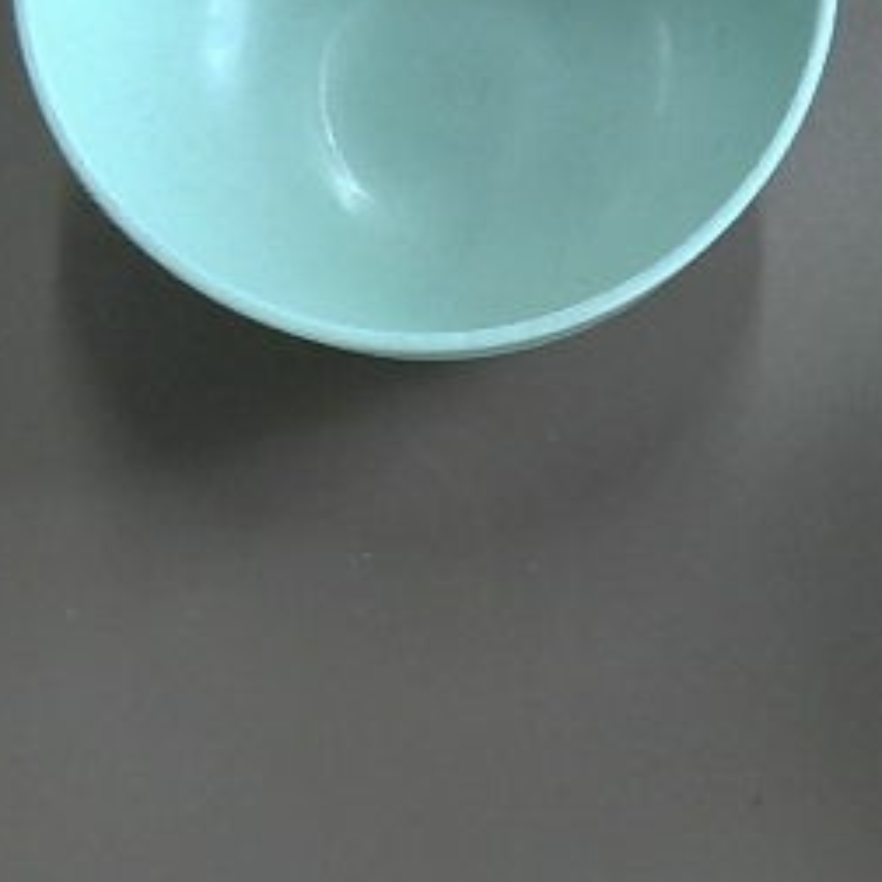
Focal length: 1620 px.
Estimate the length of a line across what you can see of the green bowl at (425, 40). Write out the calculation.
Physical size: about 12.9 cm
Edge pixels: (26, 49), (827, 49)
Size in the image = 827 - 26 = 801 px
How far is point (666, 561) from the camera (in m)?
0.308
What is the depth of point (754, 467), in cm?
31.1
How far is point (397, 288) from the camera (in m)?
0.294
